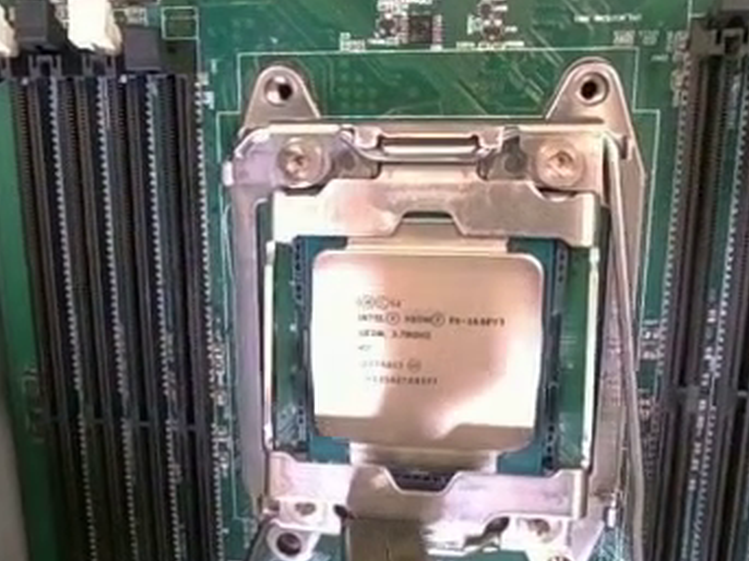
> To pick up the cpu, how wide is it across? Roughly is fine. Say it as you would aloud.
four centimetres
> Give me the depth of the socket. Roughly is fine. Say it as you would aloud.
fifteen centimetres
